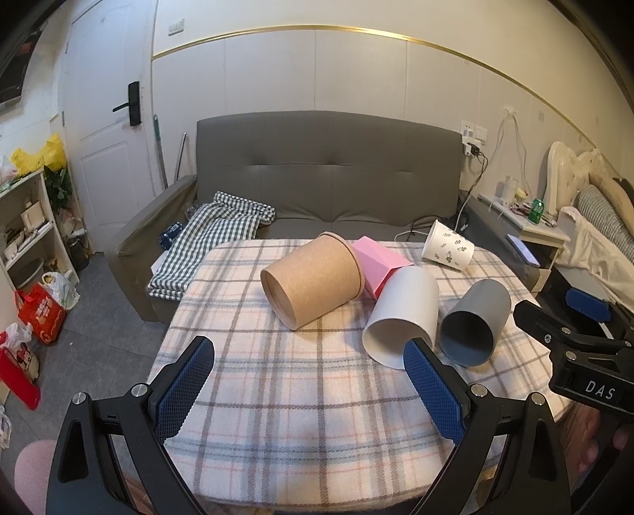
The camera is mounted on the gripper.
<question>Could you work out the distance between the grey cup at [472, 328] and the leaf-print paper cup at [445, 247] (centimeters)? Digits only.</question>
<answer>14.6</answer>
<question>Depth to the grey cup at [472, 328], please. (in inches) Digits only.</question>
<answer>10.1</answer>
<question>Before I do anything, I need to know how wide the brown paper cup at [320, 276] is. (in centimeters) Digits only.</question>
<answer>7.5</answer>
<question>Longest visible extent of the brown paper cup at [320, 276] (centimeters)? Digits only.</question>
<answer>10.8</answer>
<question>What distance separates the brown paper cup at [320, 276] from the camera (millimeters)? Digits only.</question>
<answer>243</answer>
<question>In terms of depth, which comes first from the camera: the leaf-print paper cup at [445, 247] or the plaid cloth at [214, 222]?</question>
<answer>leaf-print paper cup</answer>
